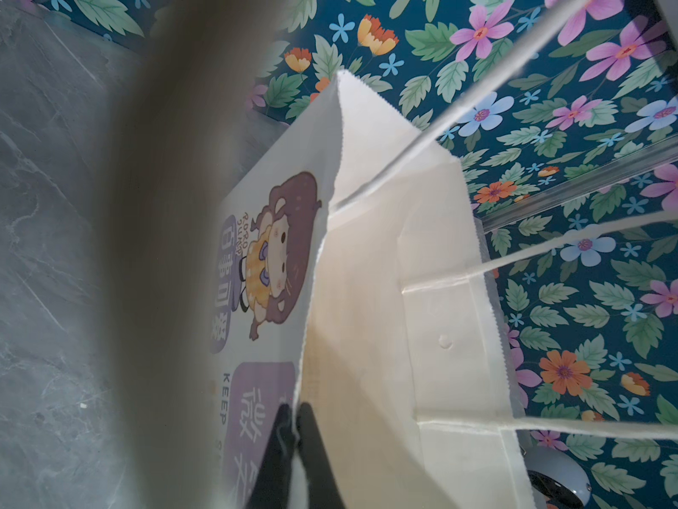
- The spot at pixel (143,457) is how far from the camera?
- approx. 246 mm
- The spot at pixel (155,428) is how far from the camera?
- approx. 258 mm
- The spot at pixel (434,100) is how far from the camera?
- approx. 494 mm
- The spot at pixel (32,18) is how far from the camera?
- approx. 292 mm
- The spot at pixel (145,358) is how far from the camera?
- approx. 269 mm
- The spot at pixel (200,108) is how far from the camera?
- approx. 397 mm
